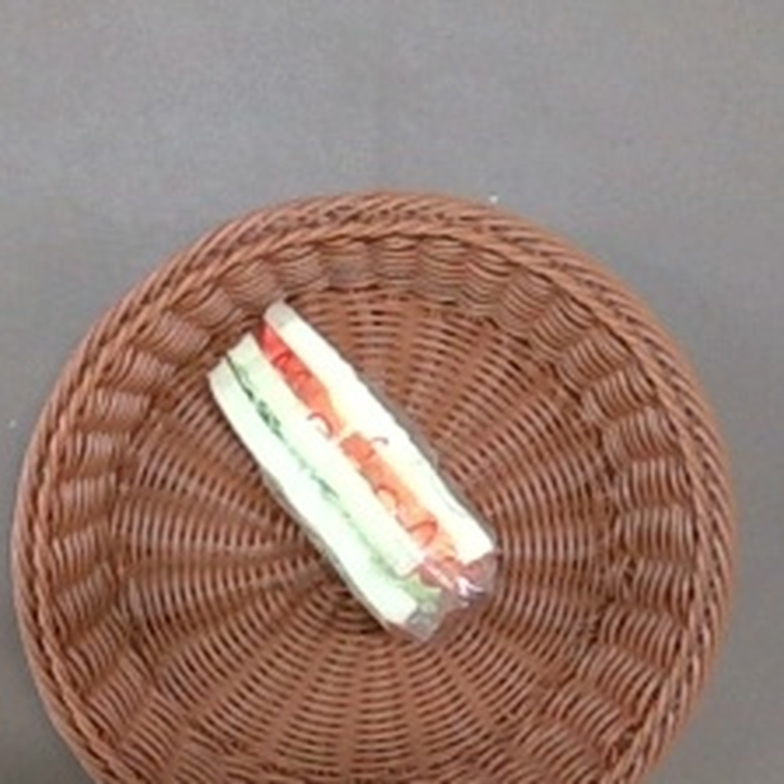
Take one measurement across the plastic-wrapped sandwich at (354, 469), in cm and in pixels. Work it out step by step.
Physical size: about 5.0 cm
Opposite edges: (297, 516), (403, 431)
Size in the image = sqrt((403 - 297)^2 + (516 - 431)^2) = 136 px
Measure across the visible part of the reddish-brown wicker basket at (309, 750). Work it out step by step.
Physical size: about 28.9 cm
Opposite edges: (15, 546), (729, 546)
Size in the image = 729 - 15 = 714 px
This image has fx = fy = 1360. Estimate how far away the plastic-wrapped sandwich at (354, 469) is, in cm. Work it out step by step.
Distance = focal length * physical size / size in the image = 1360 * 5.0 / 136 = 50.0 cm
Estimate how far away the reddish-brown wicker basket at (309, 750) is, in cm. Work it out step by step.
Distance = focal length * physical size / size in the image = 1360 * 28.9 / 714 = 55.0 cm
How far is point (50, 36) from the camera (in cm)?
56.9
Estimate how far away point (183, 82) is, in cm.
57.3
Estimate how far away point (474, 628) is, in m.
0.601
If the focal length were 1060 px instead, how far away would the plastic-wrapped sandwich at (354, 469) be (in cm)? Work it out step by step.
Distance = focal length * physical size / size in the image = 1060 * 5.0 / 136 = 39.0 cm
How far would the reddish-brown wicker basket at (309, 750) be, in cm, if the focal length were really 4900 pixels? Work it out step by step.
Distance = focal length * physical size / size in the image = 4900 * 28.9 / 714 = 198.3 cm
